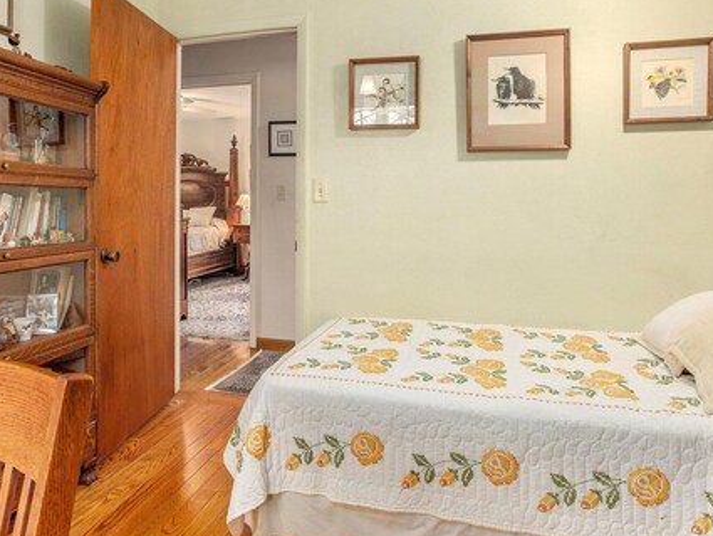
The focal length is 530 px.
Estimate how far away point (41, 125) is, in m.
1.96
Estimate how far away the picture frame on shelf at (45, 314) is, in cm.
200.4
